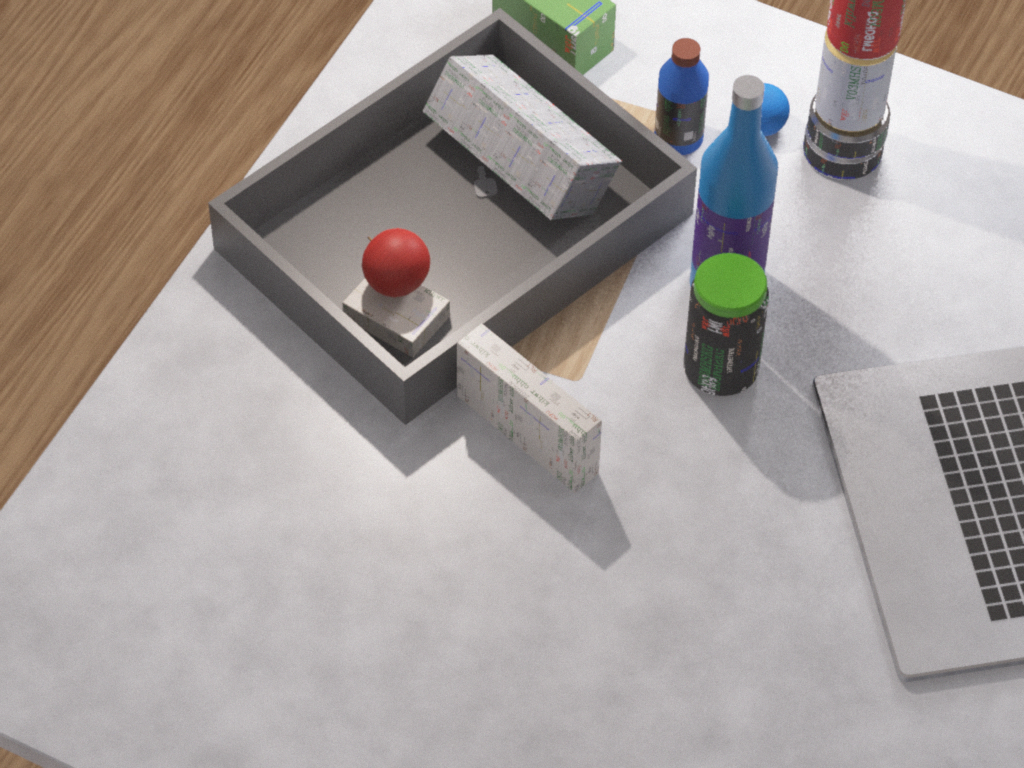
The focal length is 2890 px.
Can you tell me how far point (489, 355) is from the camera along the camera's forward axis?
279.2 centimetres

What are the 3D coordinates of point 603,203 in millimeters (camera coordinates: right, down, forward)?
(96, -189, 3017)

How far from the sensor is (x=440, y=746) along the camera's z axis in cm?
264.4

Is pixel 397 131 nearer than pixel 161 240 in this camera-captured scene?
Yes

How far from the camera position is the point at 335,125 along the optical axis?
2982 mm

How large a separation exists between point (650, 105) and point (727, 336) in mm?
405

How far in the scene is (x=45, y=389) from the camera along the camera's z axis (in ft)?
12.208

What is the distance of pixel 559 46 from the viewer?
309.5cm

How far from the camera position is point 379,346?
2.817 m

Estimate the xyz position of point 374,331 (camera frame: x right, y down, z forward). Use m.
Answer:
(-0.139, -0.053, 2.907)

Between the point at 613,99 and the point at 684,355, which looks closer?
the point at 684,355

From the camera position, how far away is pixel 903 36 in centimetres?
409.3

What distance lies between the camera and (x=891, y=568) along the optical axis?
9.013ft

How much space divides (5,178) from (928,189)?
1438 millimetres

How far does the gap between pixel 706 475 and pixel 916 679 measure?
0.972ft

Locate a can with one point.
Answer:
(852, 89)

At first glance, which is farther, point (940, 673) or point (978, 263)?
point (978, 263)

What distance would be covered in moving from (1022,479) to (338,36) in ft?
5.209

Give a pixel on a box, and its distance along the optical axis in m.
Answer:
(521,136), 2.960 m
